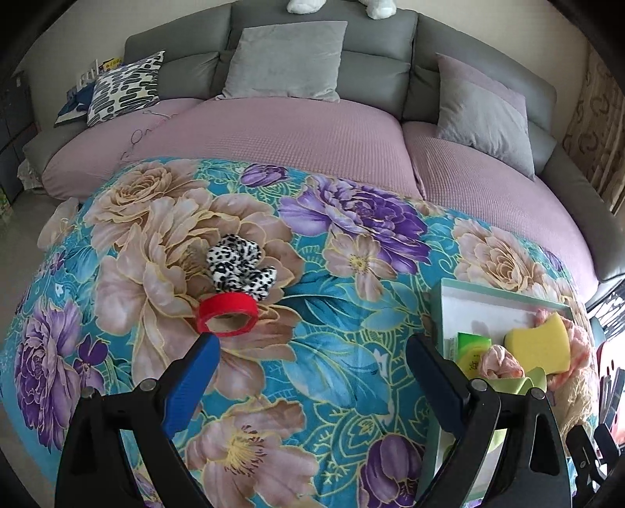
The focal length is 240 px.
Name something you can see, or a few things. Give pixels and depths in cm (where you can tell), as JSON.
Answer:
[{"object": "yellow sponge", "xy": [537, 346]}, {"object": "grey sofa", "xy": [375, 67], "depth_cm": 59.7}, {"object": "red tape roll", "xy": [229, 319]}, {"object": "leopard-print scrunchie", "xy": [240, 268], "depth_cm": 21.5}, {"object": "green-rimmed tray", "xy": [440, 309], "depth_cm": 20.4}]

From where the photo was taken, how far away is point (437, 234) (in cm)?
29.8

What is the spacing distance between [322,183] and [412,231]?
0.487ft

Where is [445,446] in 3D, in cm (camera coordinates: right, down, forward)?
(12.3, 16.3, 14.9)

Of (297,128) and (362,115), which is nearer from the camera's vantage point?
(297,128)

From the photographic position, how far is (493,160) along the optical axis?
50.7 cm

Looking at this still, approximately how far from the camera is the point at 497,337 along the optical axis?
0.691 feet

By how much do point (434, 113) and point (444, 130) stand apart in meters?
0.191

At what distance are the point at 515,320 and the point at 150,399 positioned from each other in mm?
359

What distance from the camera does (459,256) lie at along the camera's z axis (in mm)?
280

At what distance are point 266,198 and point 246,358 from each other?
20.8 cm

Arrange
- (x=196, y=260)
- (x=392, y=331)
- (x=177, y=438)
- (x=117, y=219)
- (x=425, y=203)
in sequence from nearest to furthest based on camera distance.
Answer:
(x=177, y=438), (x=392, y=331), (x=196, y=260), (x=117, y=219), (x=425, y=203)

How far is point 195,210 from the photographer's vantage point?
0.286 metres

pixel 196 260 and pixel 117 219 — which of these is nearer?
pixel 196 260

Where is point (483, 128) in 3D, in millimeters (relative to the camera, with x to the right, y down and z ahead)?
(512, -419, 483)

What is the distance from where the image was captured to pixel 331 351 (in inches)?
7.97

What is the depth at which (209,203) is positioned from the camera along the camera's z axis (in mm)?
296

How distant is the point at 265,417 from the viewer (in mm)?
167
